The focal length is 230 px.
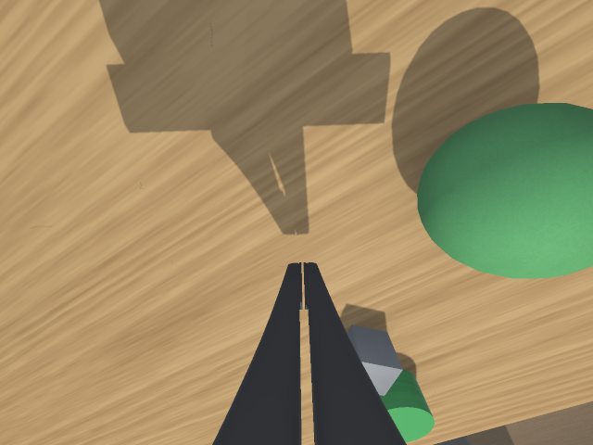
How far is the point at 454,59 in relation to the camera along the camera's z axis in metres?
0.104

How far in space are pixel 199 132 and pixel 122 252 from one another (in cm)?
9.3

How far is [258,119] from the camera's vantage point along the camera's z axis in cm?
11.5

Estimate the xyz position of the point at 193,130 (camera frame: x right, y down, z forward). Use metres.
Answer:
(-0.052, -0.046, 0.117)

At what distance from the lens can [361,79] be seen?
0.108 m

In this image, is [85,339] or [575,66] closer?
[575,66]

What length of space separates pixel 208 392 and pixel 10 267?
0.171 metres

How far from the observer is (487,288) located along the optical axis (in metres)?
0.157

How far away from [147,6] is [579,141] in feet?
0.523

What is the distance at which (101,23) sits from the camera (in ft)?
0.328

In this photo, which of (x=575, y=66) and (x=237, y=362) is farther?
(x=237, y=362)

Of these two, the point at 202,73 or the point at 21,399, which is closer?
the point at 202,73

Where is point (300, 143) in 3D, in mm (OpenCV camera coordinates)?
(2, -40, 119)

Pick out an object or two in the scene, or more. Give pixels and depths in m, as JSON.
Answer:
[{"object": "cylinder", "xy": [409, 407], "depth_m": 0.165}, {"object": "block", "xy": [376, 356], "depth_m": 0.152}, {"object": "ball", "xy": [514, 192], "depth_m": 0.070}]

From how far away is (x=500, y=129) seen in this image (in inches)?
3.02

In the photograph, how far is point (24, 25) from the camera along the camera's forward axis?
100 millimetres

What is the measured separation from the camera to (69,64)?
106mm

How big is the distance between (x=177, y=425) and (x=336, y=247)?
247 mm
